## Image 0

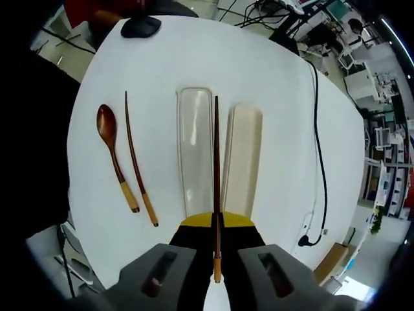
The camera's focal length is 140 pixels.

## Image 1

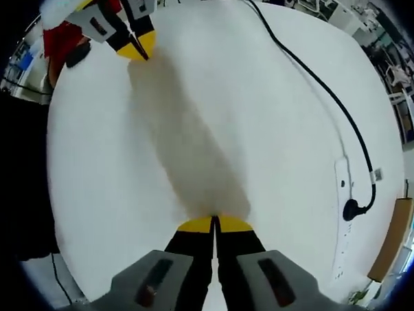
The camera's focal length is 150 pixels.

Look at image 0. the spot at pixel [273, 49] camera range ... 254 mm.
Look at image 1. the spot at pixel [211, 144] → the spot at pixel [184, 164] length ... 38 mm.
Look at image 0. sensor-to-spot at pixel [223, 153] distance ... 222 mm.
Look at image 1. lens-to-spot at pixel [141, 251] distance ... 144 mm.
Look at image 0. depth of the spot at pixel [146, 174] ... 195 mm.
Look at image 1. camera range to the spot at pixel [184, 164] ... 159 mm.
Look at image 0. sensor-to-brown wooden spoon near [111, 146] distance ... 175 mm.
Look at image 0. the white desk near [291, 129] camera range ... 258 mm.
